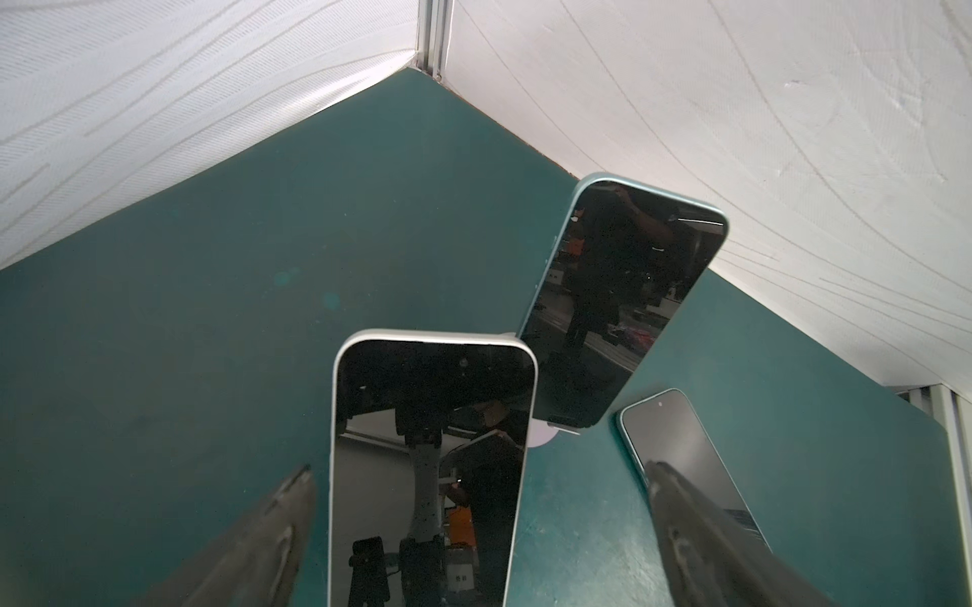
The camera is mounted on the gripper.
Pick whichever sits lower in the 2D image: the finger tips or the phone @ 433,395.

the finger tips

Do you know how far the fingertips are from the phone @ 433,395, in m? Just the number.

0.03

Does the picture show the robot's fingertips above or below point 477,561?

above

